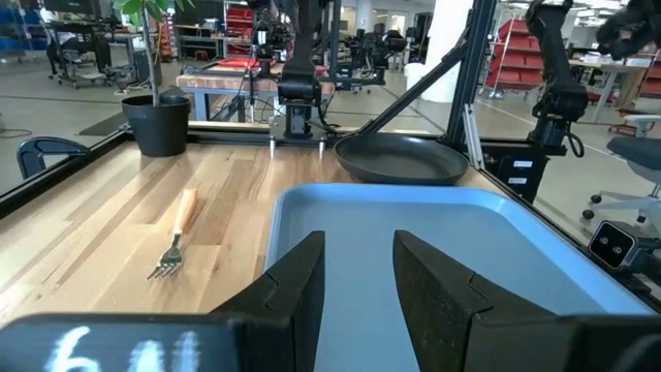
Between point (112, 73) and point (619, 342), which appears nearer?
point (619, 342)

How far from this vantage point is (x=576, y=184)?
280.2cm

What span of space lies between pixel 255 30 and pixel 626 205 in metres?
2.631

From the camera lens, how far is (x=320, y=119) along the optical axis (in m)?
0.816

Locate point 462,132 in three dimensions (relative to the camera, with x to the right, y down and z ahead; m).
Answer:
(0.284, -0.124, 0.733)

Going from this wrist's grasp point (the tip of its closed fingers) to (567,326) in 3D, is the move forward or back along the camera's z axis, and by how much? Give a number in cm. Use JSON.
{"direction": "back", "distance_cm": 7.1}

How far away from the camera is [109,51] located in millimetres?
4974

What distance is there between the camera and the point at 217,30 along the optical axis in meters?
4.410

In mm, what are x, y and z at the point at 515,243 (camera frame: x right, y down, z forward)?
(240, 71, 435)

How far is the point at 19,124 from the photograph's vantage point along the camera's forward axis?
3.130 meters

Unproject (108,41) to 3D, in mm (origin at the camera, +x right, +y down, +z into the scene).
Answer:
(-3338, -2193, 4929)

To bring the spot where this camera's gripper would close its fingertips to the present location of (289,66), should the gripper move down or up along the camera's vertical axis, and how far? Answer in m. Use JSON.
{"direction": "up", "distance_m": 0.265}

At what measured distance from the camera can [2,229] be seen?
0.394 m

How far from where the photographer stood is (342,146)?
2.262 feet

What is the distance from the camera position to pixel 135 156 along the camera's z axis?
63.3 cm

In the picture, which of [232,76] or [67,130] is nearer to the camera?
[232,76]

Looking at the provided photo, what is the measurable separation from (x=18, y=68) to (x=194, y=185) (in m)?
7.365

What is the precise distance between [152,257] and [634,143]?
2733 millimetres

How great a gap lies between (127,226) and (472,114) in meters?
0.662

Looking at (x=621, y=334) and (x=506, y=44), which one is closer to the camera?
(x=621, y=334)

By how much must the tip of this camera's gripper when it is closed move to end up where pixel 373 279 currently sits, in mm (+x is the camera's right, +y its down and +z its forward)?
(33, 77, 247)

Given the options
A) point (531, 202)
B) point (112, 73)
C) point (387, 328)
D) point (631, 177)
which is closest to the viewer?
point (387, 328)

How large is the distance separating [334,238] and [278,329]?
378mm

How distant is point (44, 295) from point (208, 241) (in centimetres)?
15.5

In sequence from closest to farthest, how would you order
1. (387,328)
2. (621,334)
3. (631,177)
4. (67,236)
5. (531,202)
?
(621,334) < (387,328) < (67,236) < (531,202) < (631,177)

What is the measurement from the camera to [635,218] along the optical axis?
2.293m

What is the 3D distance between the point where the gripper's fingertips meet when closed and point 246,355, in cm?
7.6
